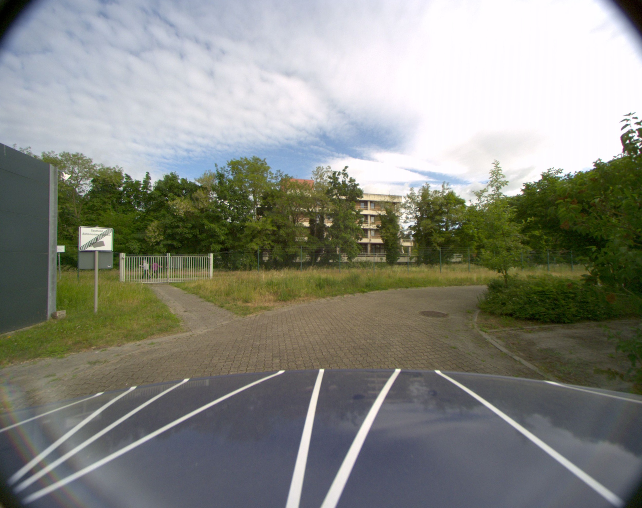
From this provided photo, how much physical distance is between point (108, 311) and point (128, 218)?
77.4ft

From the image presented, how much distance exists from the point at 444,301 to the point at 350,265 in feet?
73.3

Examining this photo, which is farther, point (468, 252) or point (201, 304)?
point (468, 252)

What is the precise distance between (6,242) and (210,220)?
68.1ft

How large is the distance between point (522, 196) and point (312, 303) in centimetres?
870

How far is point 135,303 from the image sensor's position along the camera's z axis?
7.79m

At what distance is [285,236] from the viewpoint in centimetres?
2527

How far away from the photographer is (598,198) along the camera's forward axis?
2.75m

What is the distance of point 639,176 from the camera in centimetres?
256

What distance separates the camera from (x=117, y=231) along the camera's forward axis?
24.5 metres

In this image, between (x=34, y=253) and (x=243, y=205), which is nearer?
(x=34, y=253)

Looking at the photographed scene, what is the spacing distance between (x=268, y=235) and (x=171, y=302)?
1849 cm

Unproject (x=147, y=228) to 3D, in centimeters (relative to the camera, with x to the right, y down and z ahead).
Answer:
(-1977, -316, 2549)

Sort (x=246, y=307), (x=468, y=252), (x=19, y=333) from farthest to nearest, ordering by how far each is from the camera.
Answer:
(x=468, y=252) → (x=246, y=307) → (x=19, y=333)

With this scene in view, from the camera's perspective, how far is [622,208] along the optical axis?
2.58 m

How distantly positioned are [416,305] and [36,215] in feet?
35.2

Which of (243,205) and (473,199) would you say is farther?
(243,205)

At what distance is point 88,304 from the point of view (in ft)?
22.2

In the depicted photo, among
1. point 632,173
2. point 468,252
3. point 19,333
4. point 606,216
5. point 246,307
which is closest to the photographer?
point 632,173

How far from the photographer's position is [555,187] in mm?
8592

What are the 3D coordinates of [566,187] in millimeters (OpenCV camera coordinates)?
(8618, -2435, 7955)

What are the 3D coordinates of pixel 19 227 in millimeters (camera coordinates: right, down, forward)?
(-6364, -604, 4734)

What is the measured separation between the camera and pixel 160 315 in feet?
21.2
